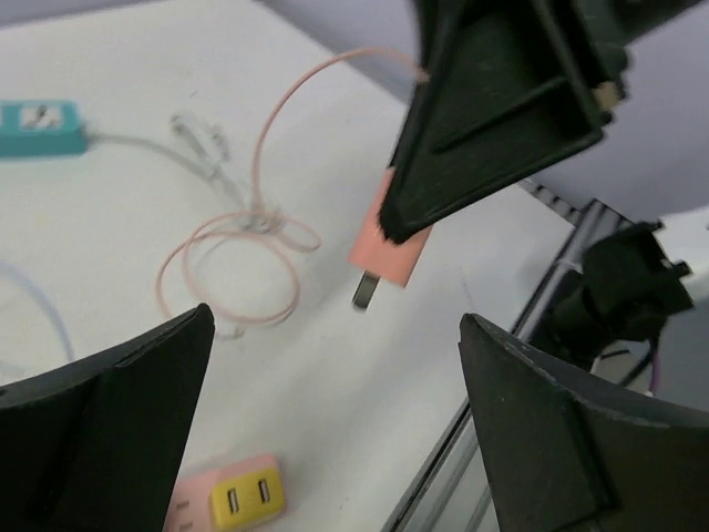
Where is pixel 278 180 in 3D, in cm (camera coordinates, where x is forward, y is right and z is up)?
(50.9, -8.7, 10.4)

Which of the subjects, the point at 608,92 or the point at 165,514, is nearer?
the point at 165,514

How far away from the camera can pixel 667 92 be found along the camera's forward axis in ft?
1.776

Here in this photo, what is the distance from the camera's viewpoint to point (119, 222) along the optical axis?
1.367 ft

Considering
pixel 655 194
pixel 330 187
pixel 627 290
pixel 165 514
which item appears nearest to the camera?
pixel 165 514

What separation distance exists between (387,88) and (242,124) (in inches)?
11.02

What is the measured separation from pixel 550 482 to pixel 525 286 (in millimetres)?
473

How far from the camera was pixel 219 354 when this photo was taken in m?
0.370

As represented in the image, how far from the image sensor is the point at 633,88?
559 millimetres

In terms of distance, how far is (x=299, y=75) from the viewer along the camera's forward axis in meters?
0.650

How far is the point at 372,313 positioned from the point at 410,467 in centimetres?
14.6

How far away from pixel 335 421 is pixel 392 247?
0.782ft

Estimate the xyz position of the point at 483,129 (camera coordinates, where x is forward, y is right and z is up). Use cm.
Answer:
(15.2, 4.6, 4.9)

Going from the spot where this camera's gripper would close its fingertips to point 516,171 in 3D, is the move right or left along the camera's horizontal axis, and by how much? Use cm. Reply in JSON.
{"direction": "right", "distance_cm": 6.4}

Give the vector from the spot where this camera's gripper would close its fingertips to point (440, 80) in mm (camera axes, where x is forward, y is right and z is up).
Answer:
(1, 36, 83)

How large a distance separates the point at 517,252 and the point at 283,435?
1.218 ft

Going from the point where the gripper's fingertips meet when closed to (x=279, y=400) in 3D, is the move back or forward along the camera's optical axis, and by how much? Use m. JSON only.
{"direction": "forward", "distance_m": 0.212}

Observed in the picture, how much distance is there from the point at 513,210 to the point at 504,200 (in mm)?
20

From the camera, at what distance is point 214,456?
323 mm

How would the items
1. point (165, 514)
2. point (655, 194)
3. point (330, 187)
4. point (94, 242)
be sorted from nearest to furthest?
point (165, 514)
point (94, 242)
point (330, 187)
point (655, 194)

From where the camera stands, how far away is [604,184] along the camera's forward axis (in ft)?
2.130

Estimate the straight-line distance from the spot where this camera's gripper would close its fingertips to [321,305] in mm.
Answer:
278

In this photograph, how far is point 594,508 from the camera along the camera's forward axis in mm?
68

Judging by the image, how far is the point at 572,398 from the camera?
0.077 m

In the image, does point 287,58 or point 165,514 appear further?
point 287,58

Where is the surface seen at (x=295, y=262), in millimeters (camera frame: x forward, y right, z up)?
(448, -59, 7)

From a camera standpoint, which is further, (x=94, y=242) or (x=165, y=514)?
(x=94, y=242)
